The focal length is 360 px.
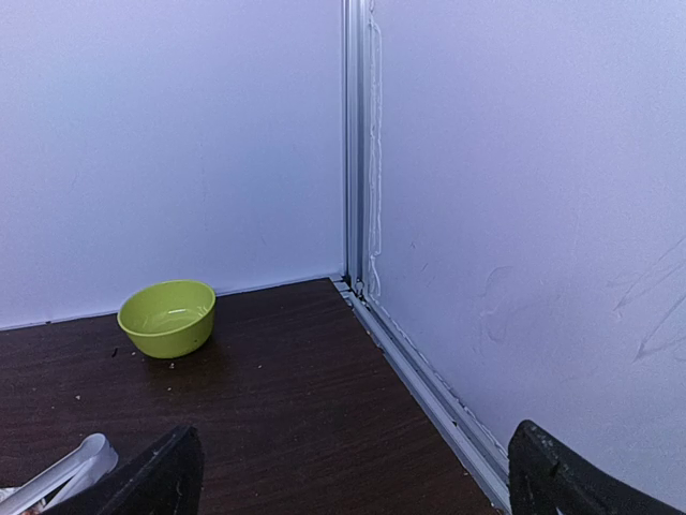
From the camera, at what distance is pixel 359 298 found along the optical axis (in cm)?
54.5

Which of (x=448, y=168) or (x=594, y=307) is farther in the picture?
(x=448, y=168)

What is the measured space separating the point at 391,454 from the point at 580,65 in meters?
0.306

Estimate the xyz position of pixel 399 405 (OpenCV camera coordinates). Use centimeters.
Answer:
(4.5, 13.4, 30.5)

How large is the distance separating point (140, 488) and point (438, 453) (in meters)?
0.251

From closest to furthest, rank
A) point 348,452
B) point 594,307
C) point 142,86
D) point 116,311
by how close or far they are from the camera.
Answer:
1. point 594,307
2. point 348,452
3. point 142,86
4. point 116,311

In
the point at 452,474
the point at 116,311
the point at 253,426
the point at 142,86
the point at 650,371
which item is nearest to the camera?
the point at 650,371

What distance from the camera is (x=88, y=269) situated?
416mm

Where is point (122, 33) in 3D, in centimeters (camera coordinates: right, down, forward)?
(-27.5, -26.9, 32.7)

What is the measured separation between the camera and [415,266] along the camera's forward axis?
1.400 ft

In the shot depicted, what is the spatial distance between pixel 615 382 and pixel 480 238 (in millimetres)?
167

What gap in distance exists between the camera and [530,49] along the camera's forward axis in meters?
0.207

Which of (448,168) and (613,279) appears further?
(448,168)

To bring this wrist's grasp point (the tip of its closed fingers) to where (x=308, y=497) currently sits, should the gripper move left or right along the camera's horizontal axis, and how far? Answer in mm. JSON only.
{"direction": "left", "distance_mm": 30}

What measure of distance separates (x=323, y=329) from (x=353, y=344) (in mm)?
43

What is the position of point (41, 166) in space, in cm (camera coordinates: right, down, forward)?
(-39.7, -11.3, 34.4)

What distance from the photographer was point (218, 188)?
0.451 meters

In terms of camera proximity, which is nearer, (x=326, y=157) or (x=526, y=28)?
(x=526, y=28)

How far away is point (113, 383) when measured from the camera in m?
0.306

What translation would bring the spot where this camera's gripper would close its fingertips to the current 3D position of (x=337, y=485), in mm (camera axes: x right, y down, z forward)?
(-10, 114, 138)

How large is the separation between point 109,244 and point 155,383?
217 mm

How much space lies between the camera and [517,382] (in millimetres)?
275

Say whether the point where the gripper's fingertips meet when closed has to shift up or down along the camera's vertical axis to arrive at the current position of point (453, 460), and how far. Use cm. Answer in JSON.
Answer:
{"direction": "down", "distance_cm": 10.7}

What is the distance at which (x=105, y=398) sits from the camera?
0.285 metres

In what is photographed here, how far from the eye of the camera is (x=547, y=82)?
0.201m

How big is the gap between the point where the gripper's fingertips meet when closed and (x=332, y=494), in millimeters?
176

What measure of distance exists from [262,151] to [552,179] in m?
0.355
